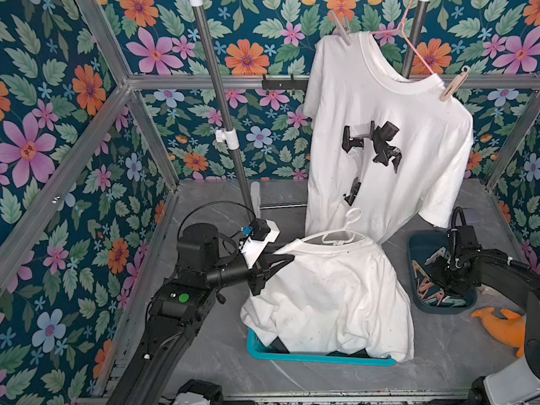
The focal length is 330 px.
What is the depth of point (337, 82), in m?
0.80
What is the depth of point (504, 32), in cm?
86.1
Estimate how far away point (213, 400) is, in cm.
65.2
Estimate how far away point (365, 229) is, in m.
0.96
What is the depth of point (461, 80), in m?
0.59
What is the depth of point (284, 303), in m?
0.79
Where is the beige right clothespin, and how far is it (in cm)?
(457, 84), 59.1 cm
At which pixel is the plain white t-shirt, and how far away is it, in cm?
(338, 291), 75.5 cm
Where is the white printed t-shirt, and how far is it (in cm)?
(387, 145), 76.8 cm
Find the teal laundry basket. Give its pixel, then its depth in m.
(275, 353), 0.807 m
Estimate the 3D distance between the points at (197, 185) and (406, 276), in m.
0.81
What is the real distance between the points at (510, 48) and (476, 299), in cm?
67.9
